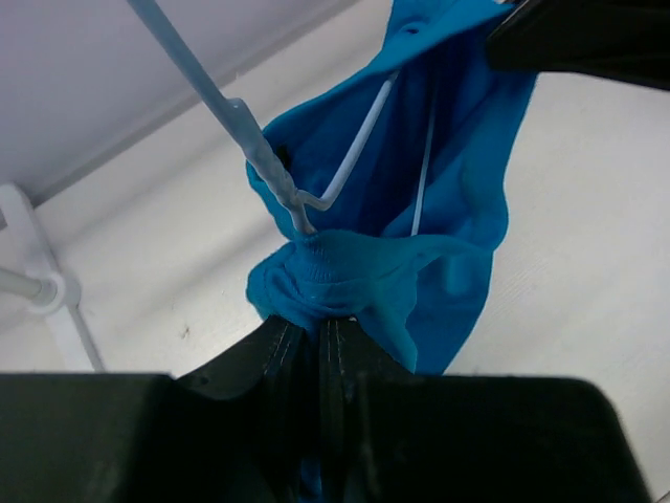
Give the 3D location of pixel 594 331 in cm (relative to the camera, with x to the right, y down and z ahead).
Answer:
(28.0, 7.9, 43.1)

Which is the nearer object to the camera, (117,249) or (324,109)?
(324,109)

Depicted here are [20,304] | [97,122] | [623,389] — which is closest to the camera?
[623,389]

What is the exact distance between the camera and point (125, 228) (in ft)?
1.79

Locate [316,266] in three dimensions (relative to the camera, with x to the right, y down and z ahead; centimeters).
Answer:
(-0.4, 0.3, 11.7)

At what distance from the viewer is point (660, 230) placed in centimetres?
45.5

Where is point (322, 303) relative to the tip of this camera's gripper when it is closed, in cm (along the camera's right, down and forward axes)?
(0.3, -0.4, -3.4)

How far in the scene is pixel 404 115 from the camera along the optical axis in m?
0.18

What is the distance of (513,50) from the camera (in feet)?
0.42

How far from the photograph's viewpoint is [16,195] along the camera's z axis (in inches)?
21.99

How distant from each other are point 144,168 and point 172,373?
28.9 centimetres

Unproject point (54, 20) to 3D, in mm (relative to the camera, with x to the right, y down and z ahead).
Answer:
(-303, -261, 445)

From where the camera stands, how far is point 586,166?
0.49 m

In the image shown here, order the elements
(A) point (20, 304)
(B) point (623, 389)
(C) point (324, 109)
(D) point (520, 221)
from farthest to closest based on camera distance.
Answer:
(A) point (20, 304) > (D) point (520, 221) > (B) point (623, 389) > (C) point (324, 109)

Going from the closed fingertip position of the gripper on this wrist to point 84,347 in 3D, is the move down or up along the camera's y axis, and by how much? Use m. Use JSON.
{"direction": "down", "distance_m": 0.089}

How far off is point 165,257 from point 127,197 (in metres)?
0.11

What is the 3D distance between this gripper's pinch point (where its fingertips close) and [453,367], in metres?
0.33

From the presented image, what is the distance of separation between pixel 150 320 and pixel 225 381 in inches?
18.78

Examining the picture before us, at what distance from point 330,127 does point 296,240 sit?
75mm

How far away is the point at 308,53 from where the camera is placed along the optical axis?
1.967ft

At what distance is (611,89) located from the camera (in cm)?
51.7

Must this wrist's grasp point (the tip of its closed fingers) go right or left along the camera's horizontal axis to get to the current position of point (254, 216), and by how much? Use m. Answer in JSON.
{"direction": "left", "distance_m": 0.092}

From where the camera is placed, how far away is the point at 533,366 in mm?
428

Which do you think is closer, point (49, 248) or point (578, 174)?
point (578, 174)

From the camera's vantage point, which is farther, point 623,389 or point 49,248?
point 49,248

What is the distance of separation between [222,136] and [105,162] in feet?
0.61

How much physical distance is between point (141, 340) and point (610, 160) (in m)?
0.61
